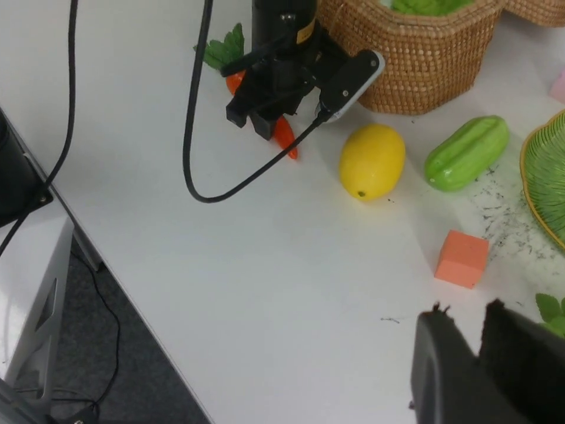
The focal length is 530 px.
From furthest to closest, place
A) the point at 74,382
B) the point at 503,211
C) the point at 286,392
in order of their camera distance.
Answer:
1. the point at 74,382
2. the point at 503,211
3. the point at 286,392

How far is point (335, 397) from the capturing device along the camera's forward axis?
45.2 centimetres

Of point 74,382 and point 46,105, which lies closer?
point 46,105

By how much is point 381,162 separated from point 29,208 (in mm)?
379

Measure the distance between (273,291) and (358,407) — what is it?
0.13 m

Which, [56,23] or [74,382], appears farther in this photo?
[74,382]

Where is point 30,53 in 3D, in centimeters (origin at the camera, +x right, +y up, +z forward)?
(-34.8, 21.9, 73.0)

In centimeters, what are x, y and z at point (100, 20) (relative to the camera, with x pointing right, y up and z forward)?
(-26.3, 27.7, 77.1)

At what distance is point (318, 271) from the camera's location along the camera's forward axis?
0.53 m

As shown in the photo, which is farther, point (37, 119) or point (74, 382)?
point (74, 382)

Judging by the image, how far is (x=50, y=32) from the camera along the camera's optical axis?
0.76 metres

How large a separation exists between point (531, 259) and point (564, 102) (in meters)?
0.24

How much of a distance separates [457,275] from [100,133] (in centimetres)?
43.2

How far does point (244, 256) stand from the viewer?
1.752 ft

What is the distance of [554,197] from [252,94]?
33.2 cm

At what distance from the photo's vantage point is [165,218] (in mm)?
563

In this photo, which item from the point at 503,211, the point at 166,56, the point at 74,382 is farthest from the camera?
the point at 74,382

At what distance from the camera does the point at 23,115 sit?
65.7 cm

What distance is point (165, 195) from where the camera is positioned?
22.89 inches

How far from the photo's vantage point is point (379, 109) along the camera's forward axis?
2.123 ft

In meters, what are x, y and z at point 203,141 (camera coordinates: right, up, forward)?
(-0.093, 0.084, 0.628)

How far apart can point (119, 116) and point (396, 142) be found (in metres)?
0.34

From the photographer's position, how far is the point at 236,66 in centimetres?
49.0
